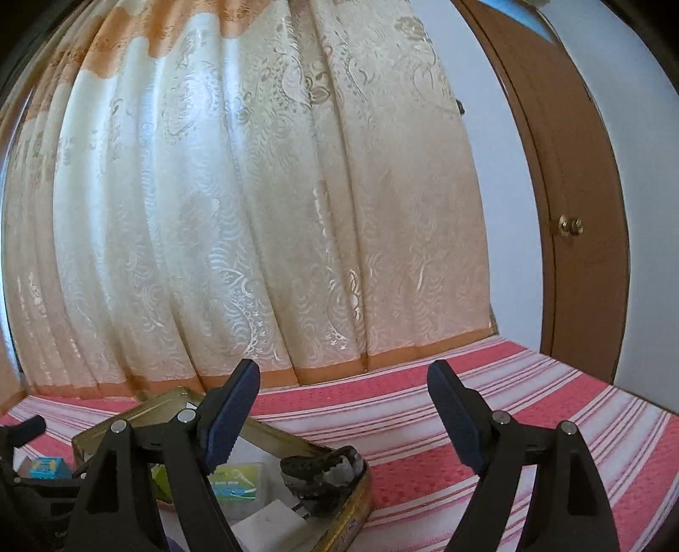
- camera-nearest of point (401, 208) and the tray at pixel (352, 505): the tray at pixel (352, 505)
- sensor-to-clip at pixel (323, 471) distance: 143mm
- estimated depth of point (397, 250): 359mm
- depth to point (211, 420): 68mm
